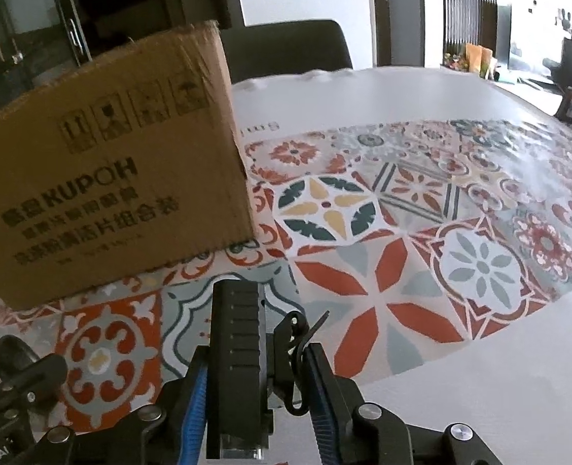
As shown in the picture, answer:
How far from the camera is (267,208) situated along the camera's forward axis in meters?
0.262

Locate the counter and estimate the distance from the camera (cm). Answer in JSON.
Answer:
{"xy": [481, 406], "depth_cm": 12.7}

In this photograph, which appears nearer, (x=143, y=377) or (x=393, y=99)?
(x=143, y=377)

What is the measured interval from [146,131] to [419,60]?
3411 mm

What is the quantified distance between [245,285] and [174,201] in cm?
9.2

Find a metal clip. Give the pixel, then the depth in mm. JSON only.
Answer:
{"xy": [299, 353], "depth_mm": 111}

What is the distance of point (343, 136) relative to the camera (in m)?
0.354

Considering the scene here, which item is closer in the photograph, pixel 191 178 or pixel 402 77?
pixel 191 178

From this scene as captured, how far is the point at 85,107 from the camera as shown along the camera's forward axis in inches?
5.05

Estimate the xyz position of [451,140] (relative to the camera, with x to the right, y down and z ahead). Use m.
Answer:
(0.207, -0.120, 0.342)

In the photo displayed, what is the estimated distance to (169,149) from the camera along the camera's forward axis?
0.163 metres

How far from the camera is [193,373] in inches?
3.60

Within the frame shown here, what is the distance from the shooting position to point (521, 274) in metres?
0.188

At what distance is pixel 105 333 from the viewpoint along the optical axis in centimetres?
18.1

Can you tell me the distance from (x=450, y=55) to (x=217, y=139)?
2.795m

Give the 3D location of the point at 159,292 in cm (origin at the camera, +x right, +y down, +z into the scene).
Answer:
(-8.8, 4.1, 20.4)

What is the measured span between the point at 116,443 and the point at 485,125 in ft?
1.718

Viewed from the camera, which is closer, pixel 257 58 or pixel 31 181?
pixel 31 181

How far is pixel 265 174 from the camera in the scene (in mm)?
302
